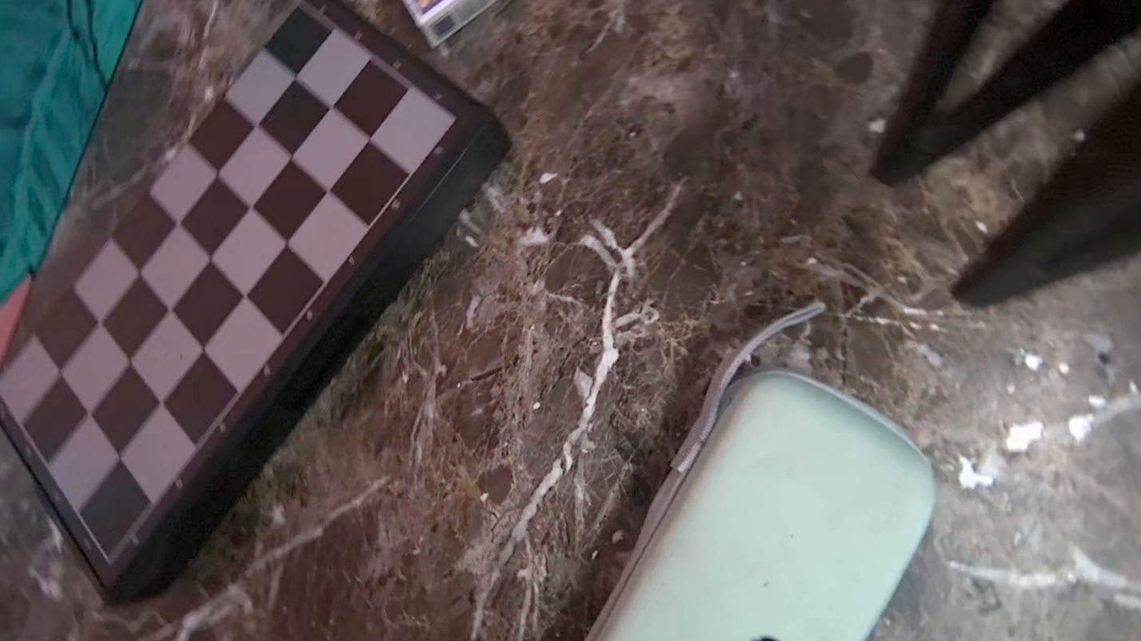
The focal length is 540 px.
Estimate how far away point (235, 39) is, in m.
0.35
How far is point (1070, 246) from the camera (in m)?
0.12
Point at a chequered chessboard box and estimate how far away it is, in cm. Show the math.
Pixel: (165, 376)
Endpoints: (54, 514), (414, 58)
Apparent span = sqrt((414 - 54)^2 + (514 - 58)^2) = 581 px
Physical span ≈ 28.0 cm
Depth = focal length * physical span / apparent span = 540 * 28.0 / 581 = 26.0 cm
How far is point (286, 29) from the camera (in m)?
0.30
